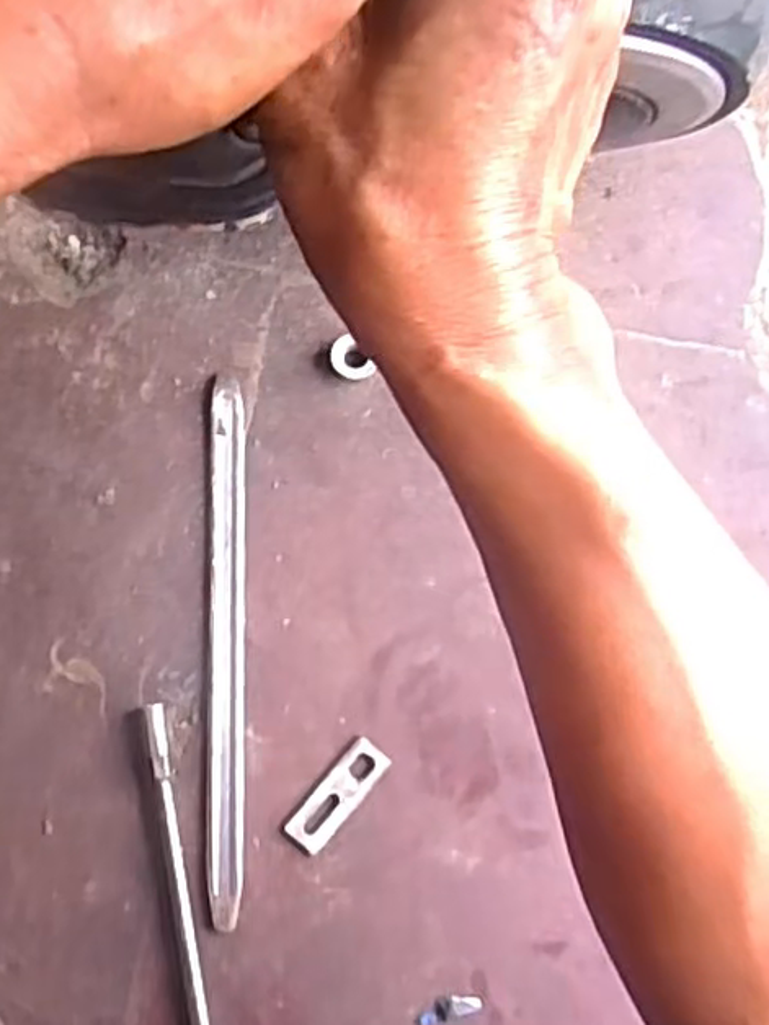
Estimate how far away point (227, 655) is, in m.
0.54
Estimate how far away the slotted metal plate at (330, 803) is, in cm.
52.4
